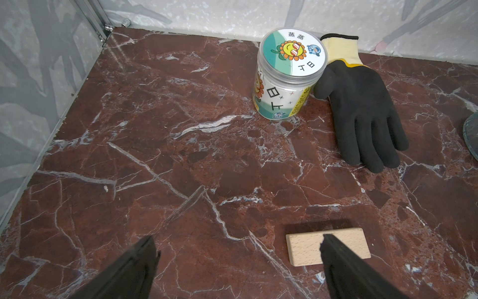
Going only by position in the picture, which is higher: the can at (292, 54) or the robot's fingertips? the can at (292, 54)
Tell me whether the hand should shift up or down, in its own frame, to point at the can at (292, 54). up
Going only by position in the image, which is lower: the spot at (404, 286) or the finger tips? the spot at (404, 286)
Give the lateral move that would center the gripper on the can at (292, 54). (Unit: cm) right by 6.5
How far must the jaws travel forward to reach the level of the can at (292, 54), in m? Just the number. 0.163
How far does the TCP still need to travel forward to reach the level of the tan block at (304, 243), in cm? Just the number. 6.2
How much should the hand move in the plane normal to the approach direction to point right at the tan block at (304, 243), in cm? right by 7.5, down by 8.7
